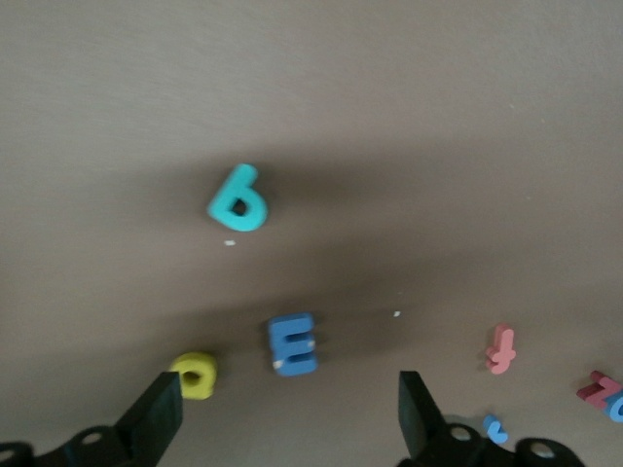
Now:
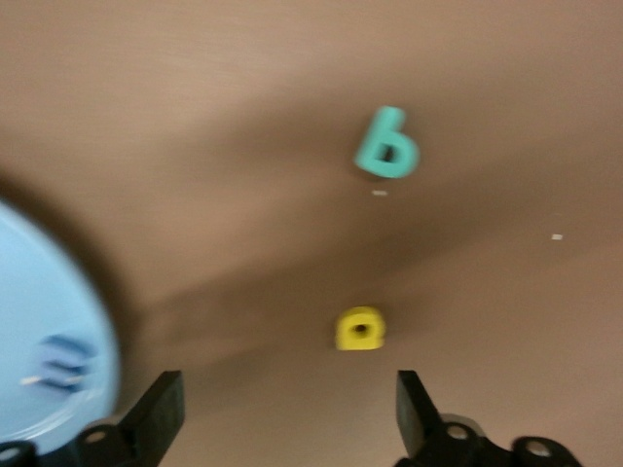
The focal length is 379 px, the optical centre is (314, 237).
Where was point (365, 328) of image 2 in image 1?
[198, 376]
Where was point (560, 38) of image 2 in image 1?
[406, 138]
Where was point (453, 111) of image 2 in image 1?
[307, 180]
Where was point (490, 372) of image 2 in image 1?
[323, 435]
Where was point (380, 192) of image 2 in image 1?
[231, 242]
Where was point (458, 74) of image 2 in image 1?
[315, 148]
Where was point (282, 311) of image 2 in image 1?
[112, 345]
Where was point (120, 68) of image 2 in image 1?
out of view
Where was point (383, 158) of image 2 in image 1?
[234, 210]
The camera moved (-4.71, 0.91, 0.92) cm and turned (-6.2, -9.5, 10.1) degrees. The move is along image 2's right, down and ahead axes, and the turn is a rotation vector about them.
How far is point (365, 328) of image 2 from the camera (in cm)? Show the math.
In image 1: (198, 376)
Lens distortion: small
Without the rotation = (198, 376) rotated by (6.2, 9.5, -10.1) degrees = (287, 339)
Parallax in x = 287 - 365 = -78 px
Pixels from centre = 287 - 314 = -27 px
Depth = (focal length · move right - pixels from centre · move ahead) / parallax = (379 · (-4.71) - (-27) · 0.92) / (-78) = (-1785.09 - (-24.84)) / (-78) = -1760.25 / (-78) = 22.6 cm
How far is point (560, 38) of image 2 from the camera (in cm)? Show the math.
In image 1: (406, 138)
Lens distortion: small
Without the rotation = (406, 138) rotated by (6.2, 9.5, -10.1) degrees = (456, 64)
Parallax in x = 456 - 560 = -104 px
Pixels from centre = 456 - 314 = 142 px
Depth = (focal length · move right - pixels from centre · move ahead) / parallax = (379 · (-4.71) - 142 · 0.92) / (-104) = (-1785.09 - 130.64) / (-104) = -1915.73 / (-104) = 18.4 cm
